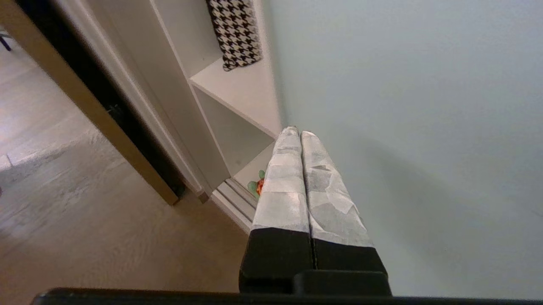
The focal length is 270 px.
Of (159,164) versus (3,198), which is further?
(3,198)

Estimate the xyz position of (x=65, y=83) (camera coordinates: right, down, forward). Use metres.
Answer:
(-0.470, -0.165, 0.611)

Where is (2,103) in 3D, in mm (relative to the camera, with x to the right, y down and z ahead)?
(-1741, -332, 1729)

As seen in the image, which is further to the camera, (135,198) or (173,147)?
(135,198)

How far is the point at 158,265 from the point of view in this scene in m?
0.959

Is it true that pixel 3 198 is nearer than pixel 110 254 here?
No

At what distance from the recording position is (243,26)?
59.9 cm

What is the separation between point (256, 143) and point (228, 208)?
0.265 m

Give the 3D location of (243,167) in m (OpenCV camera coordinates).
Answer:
(-0.112, 0.051, 1.069)

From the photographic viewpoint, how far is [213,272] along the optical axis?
3.026ft

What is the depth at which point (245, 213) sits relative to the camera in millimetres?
965

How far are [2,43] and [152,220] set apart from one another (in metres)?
2.315

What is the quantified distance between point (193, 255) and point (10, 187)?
104.5cm

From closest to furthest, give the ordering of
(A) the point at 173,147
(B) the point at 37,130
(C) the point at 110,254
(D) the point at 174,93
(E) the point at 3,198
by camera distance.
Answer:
(D) the point at 174,93, (A) the point at 173,147, (C) the point at 110,254, (E) the point at 3,198, (B) the point at 37,130

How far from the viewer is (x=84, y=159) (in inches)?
52.04

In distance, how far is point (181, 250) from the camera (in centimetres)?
98.2

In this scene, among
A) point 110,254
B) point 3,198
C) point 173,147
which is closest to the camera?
point 173,147

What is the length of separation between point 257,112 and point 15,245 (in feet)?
3.988

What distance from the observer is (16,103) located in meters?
1.706

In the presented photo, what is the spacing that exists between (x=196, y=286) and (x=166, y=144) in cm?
48.3

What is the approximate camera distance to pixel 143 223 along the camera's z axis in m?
1.069

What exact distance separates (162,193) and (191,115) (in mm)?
397

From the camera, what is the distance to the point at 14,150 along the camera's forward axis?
1445mm
